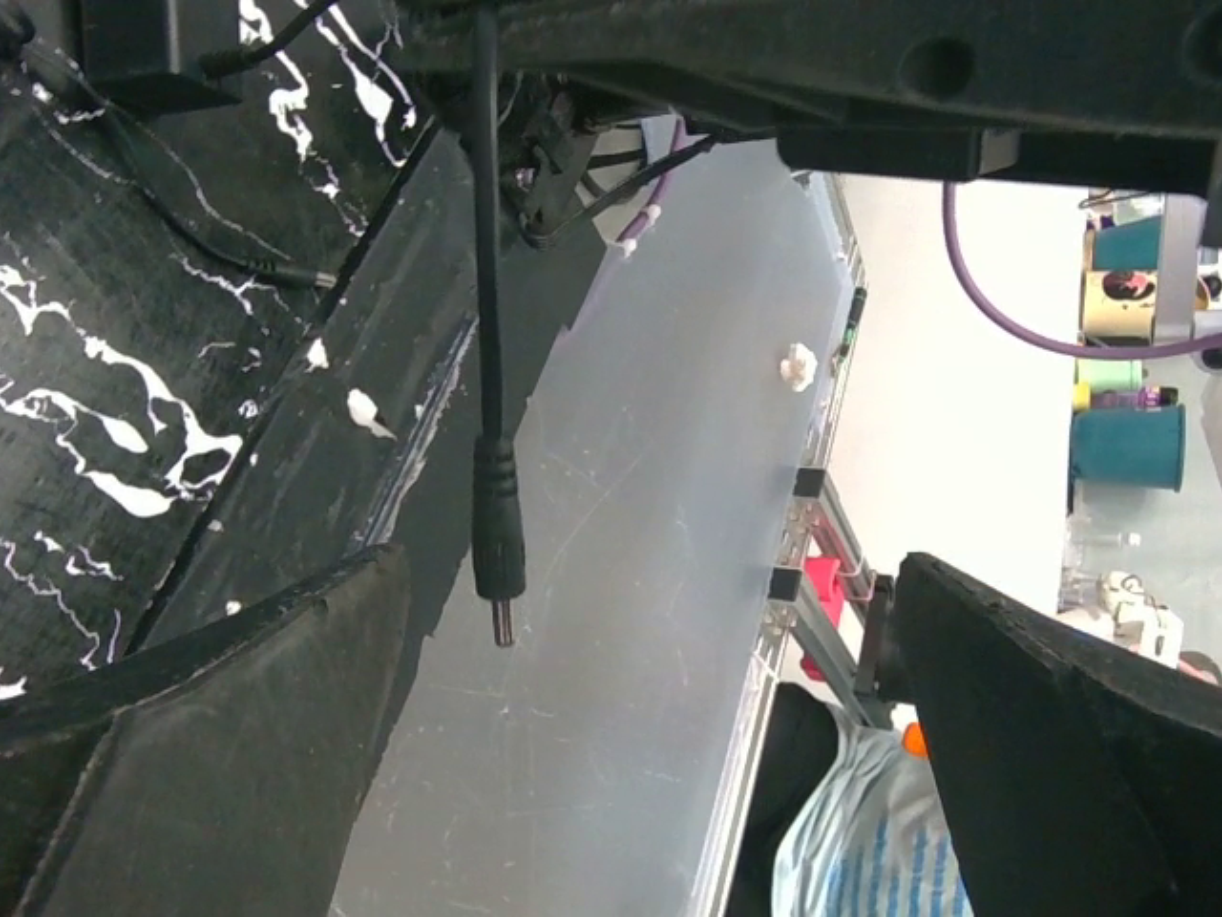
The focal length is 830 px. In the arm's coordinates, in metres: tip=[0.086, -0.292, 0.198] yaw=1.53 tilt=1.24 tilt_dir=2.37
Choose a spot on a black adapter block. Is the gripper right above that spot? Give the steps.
Black adapter block: pixel (149, 67)
Spot straight below the gripper: (63, 496)
Gap right in the picture ≈ 0.014 m
Gap up in the picture ≈ 0.120 m
Picture right, in the arm's axes = (cos(yaw), sin(yaw)) = (cos(1.53), sin(1.53)) = (0.041, 0.999)
Picture up, in the arm's axes = (-sin(yaw), cos(yaw)) = (-0.999, 0.041)
Move = gap right × picture right + gap up × picture up = 0.014 × (0.041, 0.999) + 0.120 × (-0.999, 0.041) = (-0.119, 0.019) m
Target = tip + move = (0.086, -0.292) + (-0.119, 0.019) = (-0.033, -0.273) m
Distance to move = √((-0.119)² + 0.019²) = 0.121 m
Lined up (within 0.02 m)? 0.121 ≥ 0.02, so no
